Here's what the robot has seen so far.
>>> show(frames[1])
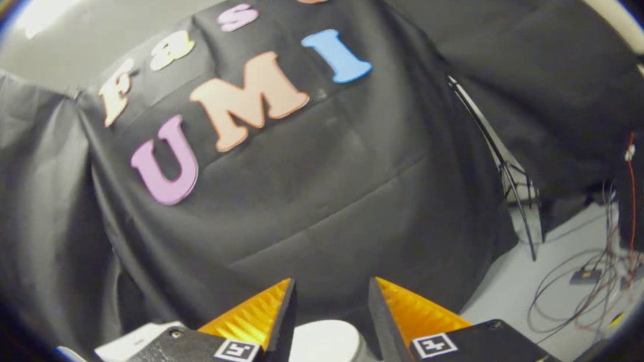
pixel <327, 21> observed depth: 0.837 m
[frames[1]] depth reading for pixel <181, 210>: 0.762 m
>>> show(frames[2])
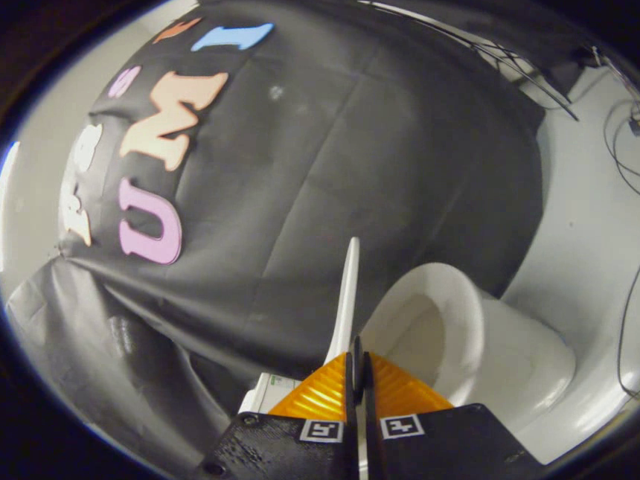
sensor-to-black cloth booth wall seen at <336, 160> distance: 0.522 m
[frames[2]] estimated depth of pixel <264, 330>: 0.671 m
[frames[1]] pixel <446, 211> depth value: 0.785 m
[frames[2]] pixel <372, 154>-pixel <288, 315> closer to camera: Pixel <372, 154>
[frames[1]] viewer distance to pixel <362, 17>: 0.842 m
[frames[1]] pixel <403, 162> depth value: 0.773 m
